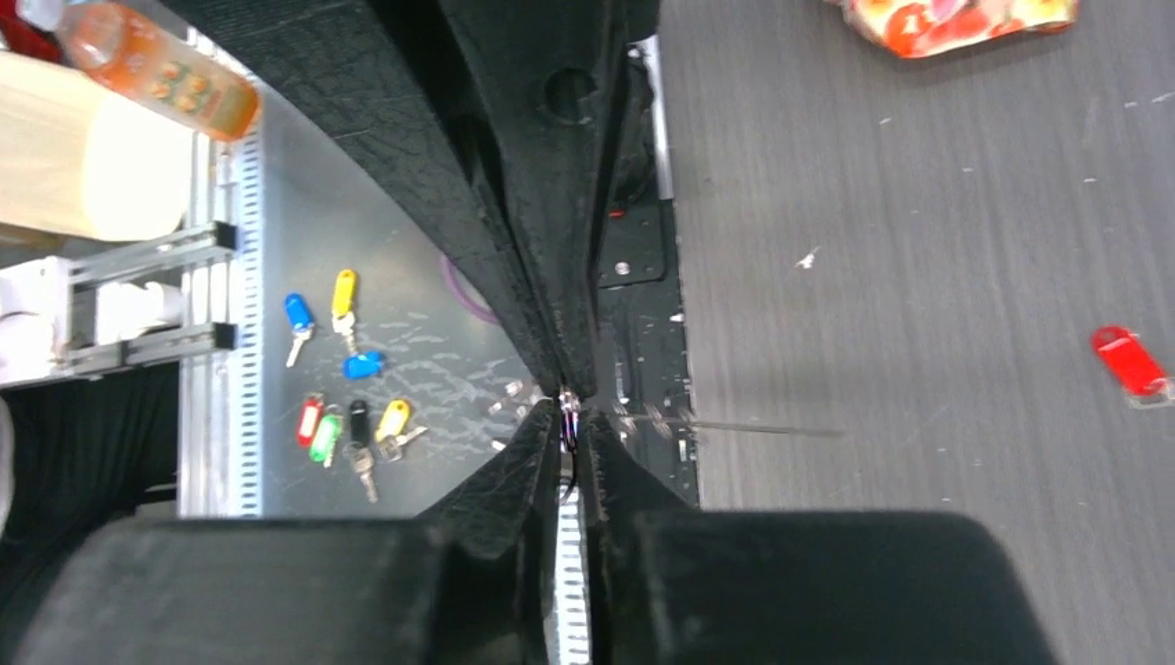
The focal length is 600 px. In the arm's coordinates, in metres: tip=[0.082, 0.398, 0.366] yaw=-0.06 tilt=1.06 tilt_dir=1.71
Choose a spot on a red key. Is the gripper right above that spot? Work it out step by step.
Red key: at (1132, 366)
Going straight down, the gripper lands at: (721, 425)
Gap right in the image: about 0.265 m
Gap up in the image: about 0.035 m
Image right, in the arm's axes = (cos(yaw), sin(yaw)) = (cos(-0.06), sin(-0.06)) = (0.998, -0.060)
Image up, in the arm's axes = (-sin(yaw), cos(yaw)) = (0.060, 0.998)
Move = gap right * image right + gap up * image up = 0.265 * (0.998, -0.060) + 0.035 * (0.060, 0.998) = (0.267, 0.019) m
Target = tip + move = (0.082, 0.398) + (0.267, 0.019) = (0.349, 0.417) m
Length of the move = sqrt(0.267^2 + 0.019^2) = 0.268 m
Lined up (within 0.02 m)? 0.268 >= 0.02, so no
